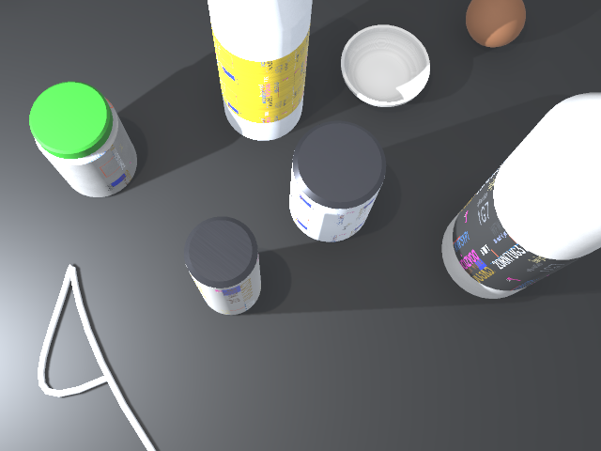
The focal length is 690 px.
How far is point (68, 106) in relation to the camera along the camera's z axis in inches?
21.39

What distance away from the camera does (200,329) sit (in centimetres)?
60.5

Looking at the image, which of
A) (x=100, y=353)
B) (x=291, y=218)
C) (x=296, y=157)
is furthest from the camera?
(x=291, y=218)

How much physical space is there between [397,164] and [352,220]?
11.3 cm

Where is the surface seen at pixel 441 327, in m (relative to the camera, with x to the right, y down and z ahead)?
(0.126, 0.091, 0.614)

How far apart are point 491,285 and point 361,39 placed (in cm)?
27.0

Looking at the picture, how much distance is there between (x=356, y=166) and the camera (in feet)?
1.757

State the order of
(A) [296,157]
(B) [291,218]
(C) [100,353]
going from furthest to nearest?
(B) [291,218] → (C) [100,353] → (A) [296,157]

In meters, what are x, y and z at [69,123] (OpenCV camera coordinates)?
(-0.181, -0.080, 0.539)

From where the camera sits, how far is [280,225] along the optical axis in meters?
0.634

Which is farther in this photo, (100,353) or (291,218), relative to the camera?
(291,218)

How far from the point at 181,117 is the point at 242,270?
0.233 metres

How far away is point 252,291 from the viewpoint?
1.808 feet

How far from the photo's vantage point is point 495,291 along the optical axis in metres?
0.593

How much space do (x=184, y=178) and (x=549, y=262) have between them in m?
0.334

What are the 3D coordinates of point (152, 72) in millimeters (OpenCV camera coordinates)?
(-145, -149, 672)

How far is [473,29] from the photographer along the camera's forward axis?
2.177ft

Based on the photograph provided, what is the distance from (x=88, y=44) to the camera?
0.678 meters

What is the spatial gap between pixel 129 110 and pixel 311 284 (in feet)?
0.796

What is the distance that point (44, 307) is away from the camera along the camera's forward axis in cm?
60.5

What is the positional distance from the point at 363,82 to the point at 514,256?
0.845ft
